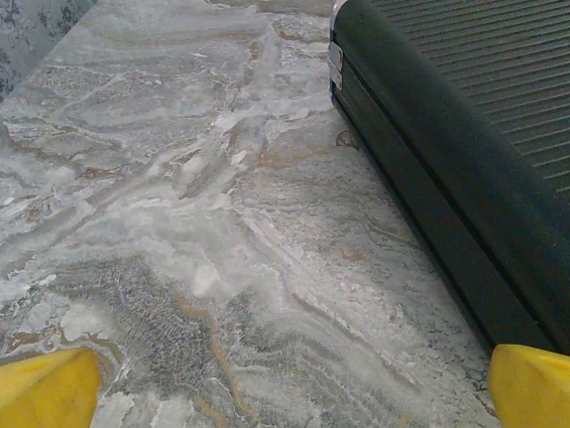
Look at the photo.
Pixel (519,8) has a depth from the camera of 0.166 m.
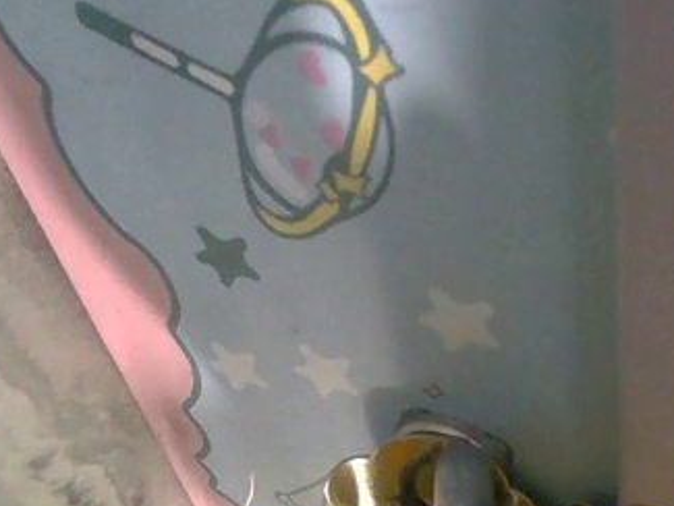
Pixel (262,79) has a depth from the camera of 0.063 m.
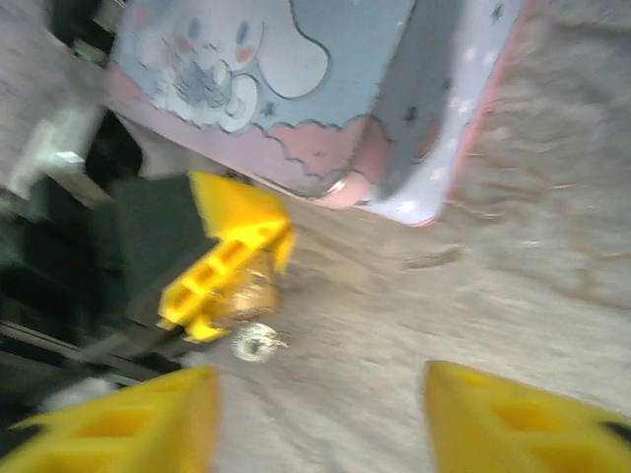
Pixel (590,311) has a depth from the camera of 0.127 m.
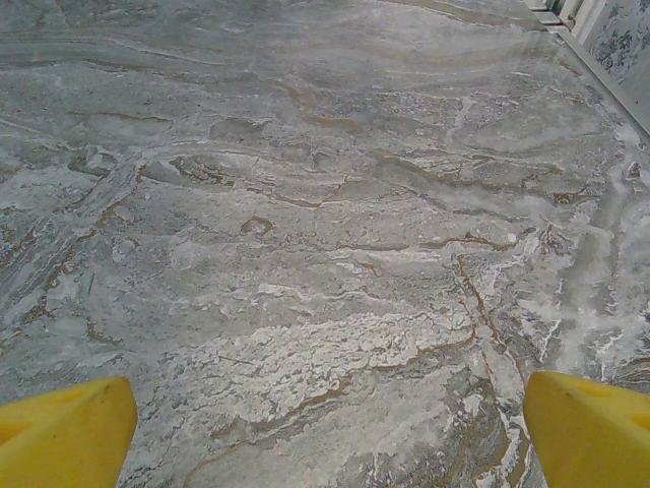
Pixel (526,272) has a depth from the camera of 0.181 m.
